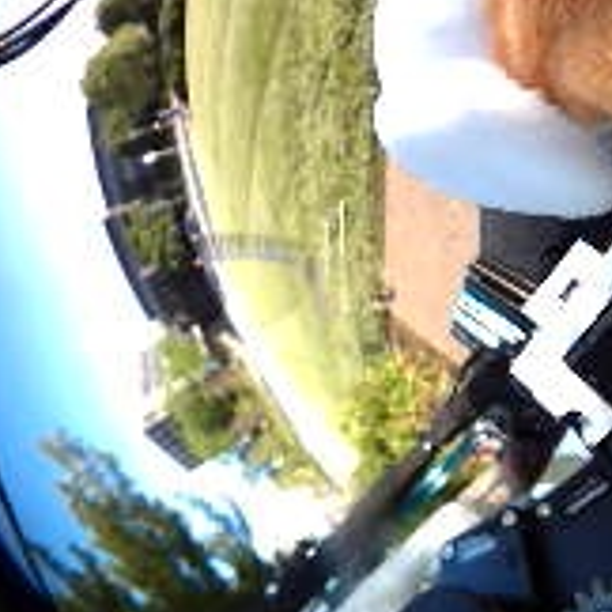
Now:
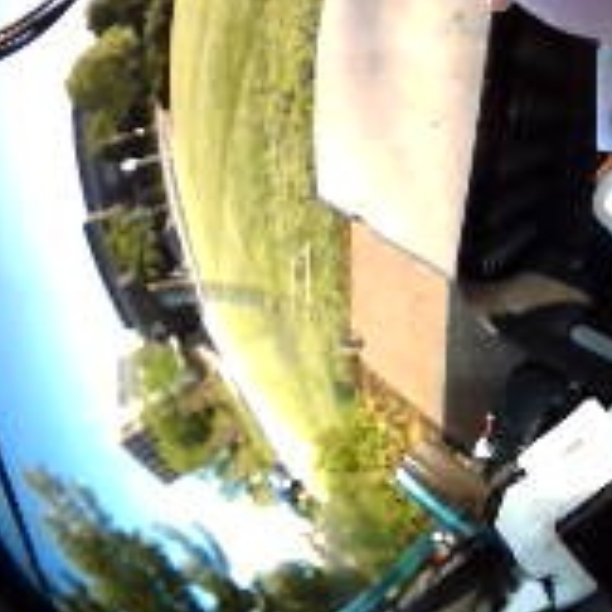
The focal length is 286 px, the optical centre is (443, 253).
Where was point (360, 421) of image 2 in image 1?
[390, 372]
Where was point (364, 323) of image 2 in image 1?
[396, 272]
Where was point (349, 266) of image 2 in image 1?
[383, 215]
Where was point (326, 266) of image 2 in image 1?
[360, 219]
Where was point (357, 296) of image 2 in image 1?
[390, 245]
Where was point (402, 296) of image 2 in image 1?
[435, 237]
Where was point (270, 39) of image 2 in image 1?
[303, 15]
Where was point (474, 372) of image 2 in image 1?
hidden
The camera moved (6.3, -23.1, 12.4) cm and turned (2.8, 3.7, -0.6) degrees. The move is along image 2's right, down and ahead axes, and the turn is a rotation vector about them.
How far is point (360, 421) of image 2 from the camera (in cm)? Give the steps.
Match in image 1: (390, 372)
Lens distortion: too large to triangulate
Depth: about 188.8 cm
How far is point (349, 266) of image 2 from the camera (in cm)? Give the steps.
Match in image 1: (383, 215)
Lens distortion: small
Without the rotation = (383, 215) rotated by (-2.8, -3.7, 0.6) degrees = (364, 228)
Shift in y = 228 - 266 = -38 px
Pixels from centre = 228 - 253 = -25 px
Depth = (focal length * move down - pixels from centre * move ahead) / shift = (286 * (-23.1) - (-25) * 12.4) / (-38) = (-6606.6 - (-310)) / (-38) = -6296.6 / (-38) = 165.7 cm
